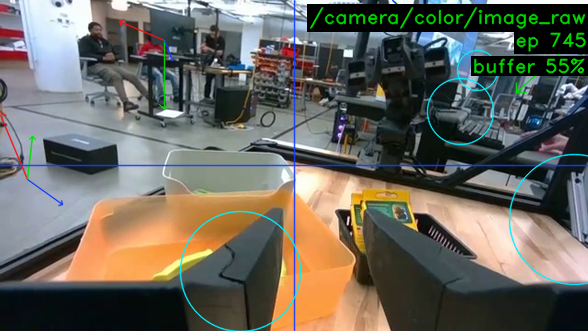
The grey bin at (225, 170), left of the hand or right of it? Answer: Left.
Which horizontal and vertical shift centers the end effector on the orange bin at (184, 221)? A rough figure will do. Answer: Left 160 millimetres, down 145 millimetres.
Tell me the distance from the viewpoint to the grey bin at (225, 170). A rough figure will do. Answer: 500 millimetres.
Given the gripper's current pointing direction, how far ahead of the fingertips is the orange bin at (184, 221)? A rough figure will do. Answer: 249 millimetres.
